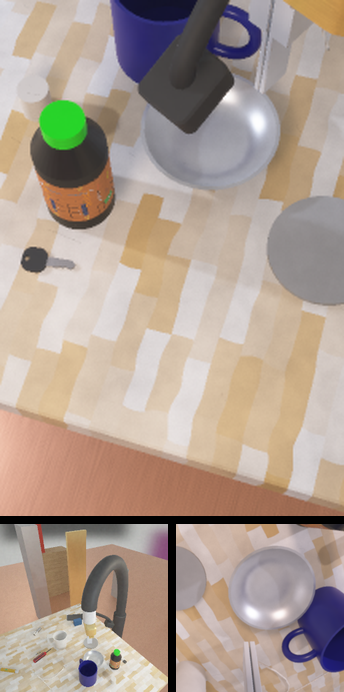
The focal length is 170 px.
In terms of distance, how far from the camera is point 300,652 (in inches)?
11.20

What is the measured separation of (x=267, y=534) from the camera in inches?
7.31

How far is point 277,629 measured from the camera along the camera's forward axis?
9.94 inches

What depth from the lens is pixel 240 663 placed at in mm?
277

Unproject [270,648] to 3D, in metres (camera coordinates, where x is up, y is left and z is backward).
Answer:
(-0.066, -0.017, -0.269)

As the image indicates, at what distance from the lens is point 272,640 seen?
0.856 feet

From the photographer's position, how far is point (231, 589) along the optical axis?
0.19m

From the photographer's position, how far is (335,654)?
222mm

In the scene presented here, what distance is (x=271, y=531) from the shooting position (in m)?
0.18

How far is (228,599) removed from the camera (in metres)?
0.22
